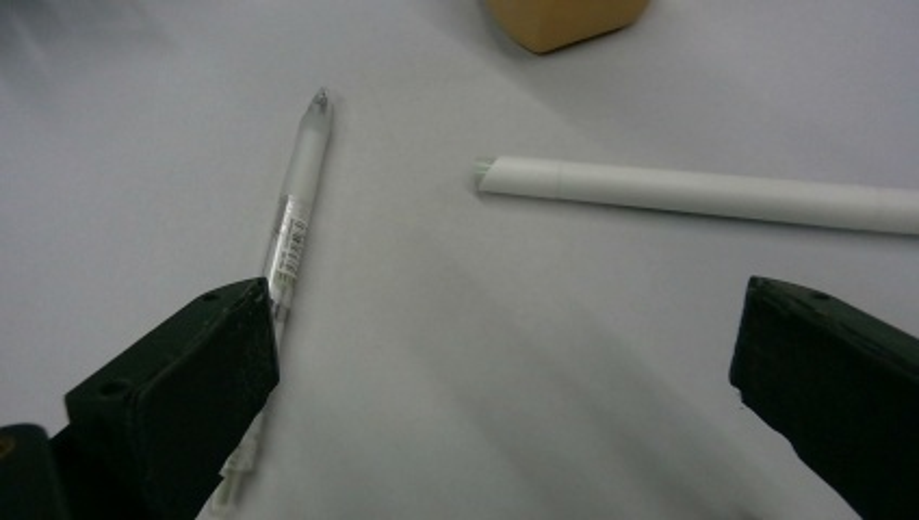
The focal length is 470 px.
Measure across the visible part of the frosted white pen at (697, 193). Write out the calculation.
True span: about 1.2 cm
Endpoints: (696, 212), (700, 174)
Span in the image = sqrt((700 - 696)^2 + (212 - 174)^2) = 38 px
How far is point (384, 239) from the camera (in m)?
0.159
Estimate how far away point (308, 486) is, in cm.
12.8
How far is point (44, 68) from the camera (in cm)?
22.3
